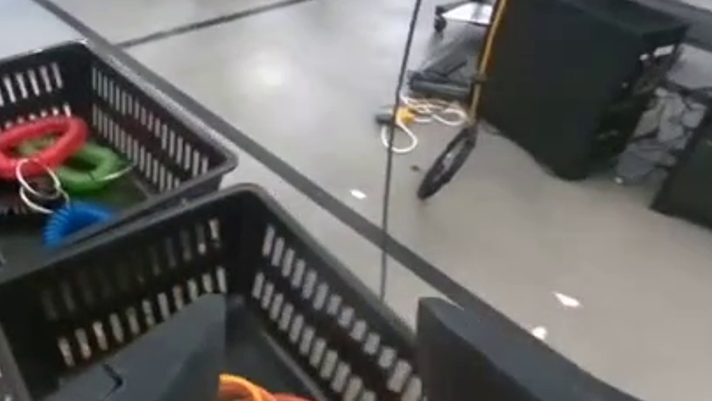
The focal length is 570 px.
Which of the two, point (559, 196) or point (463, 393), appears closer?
point (463, 393)

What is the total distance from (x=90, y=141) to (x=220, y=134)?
1.852 meters

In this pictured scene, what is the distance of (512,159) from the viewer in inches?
89.88

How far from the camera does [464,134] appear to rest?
2048 mm

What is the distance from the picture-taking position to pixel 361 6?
10.998 feet

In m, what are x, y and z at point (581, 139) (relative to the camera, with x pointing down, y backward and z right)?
(-0.207, -2.101, 0.766)

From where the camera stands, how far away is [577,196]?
213.7 cm

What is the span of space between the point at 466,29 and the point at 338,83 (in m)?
0.894

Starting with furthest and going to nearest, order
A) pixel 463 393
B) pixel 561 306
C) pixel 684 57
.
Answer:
1. pixel 684 57
2. pixel 561 306
3. pixel 463 393

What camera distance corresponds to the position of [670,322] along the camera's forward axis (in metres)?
1.707

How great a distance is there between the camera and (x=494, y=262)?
179.2 cm

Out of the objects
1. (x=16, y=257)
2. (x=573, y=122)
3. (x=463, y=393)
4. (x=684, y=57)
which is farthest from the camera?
(x=684, y=57)

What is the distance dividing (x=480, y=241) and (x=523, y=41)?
781 mm

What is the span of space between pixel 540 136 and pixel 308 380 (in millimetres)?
2126

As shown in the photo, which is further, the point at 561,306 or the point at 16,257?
the point at 561,306

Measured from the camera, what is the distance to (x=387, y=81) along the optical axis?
104.38 inches

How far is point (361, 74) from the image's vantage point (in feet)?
8.755

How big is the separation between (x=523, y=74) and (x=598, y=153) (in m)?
0.391

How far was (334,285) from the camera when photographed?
20.4cm

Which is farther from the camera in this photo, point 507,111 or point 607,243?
point 507,111

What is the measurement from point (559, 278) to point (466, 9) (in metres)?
1.817

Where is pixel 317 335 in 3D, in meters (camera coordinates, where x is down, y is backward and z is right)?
(0.052, -0.217, -0.015)

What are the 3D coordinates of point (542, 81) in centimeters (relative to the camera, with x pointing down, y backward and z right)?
(-41.7, -213.8, 64.7)
